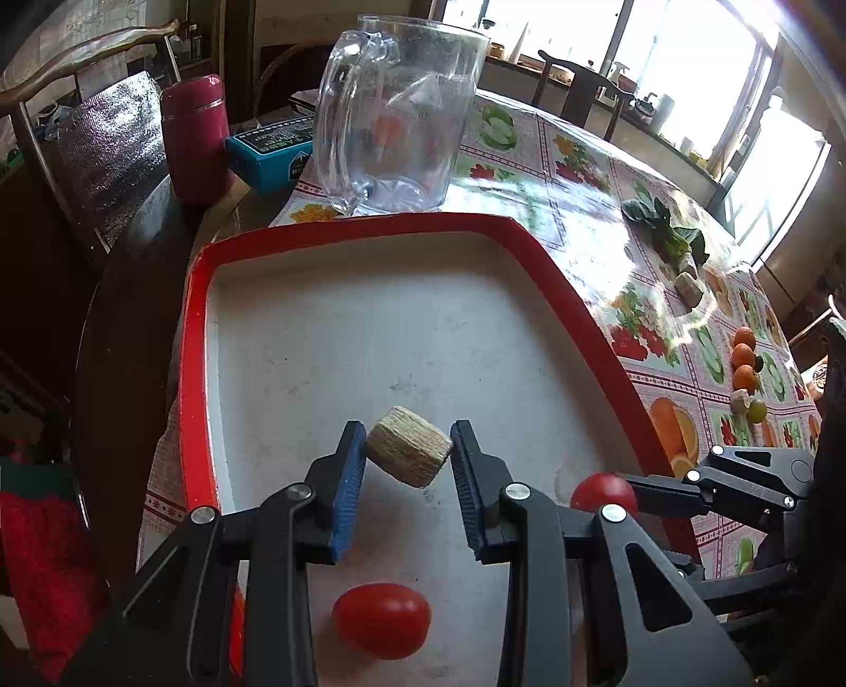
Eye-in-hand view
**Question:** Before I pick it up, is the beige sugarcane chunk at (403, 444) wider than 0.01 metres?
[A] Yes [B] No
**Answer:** [A] Yes

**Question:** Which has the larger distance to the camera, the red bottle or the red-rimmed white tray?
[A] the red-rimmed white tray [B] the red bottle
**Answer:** [B] the red bottle

